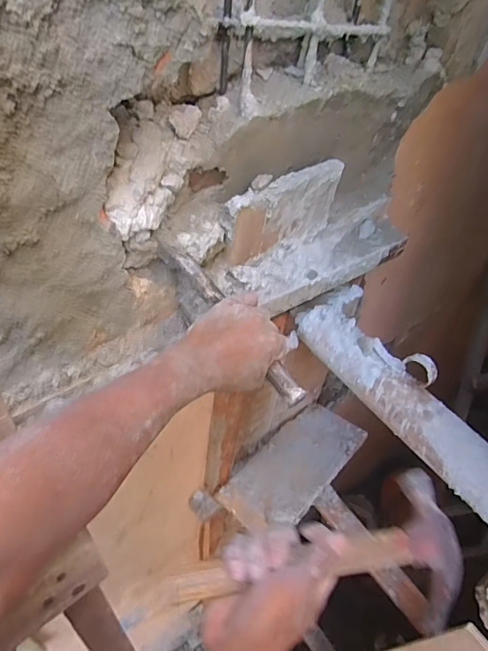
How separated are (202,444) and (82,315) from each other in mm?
482

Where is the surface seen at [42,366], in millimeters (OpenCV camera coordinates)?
(-251, 51, 539)

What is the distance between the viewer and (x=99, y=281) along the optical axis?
0.498m

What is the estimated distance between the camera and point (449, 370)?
5.674 ft

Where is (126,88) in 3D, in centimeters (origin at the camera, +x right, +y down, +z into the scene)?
(-10.1, -20.5, 37.4)

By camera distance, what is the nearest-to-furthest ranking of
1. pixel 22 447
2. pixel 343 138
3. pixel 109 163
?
pixel 22 447
pixel 109 163
pixel 343 138

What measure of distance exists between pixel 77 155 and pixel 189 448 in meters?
0.638

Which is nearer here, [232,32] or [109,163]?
[109,163]

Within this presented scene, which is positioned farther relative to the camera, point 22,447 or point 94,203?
point 94,203

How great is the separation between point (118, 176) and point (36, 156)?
11.6cm

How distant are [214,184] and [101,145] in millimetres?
199

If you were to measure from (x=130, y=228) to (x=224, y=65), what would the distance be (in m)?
0.231

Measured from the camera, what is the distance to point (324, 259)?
679 millimetres

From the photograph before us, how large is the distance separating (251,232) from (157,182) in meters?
0.150

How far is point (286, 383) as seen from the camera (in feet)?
1.455

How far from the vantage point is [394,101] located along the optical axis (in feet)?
2.050

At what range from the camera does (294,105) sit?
53.2cm

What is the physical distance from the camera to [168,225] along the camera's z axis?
537mm

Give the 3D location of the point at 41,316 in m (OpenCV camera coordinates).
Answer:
(-0.226, -0.010, 0.482)

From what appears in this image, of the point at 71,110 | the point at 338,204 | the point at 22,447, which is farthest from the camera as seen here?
the point at 338,204

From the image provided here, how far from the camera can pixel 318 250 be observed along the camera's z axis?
0.681 metres

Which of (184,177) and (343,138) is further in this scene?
(343,138)

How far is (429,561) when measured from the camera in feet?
1.319
